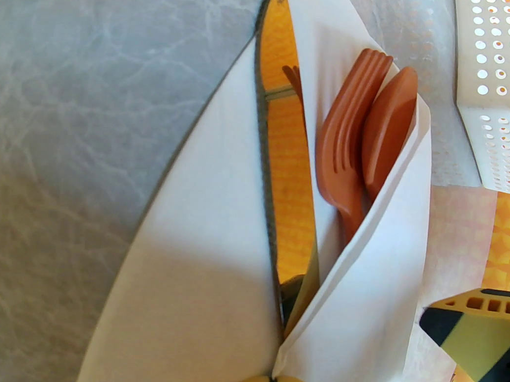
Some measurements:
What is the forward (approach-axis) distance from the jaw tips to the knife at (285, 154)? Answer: Still 0.016 m.
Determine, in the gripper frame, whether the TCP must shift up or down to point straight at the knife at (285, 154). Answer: Move up.
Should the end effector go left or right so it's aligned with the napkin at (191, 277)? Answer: The answer is left.
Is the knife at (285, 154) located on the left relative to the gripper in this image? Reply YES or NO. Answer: NO
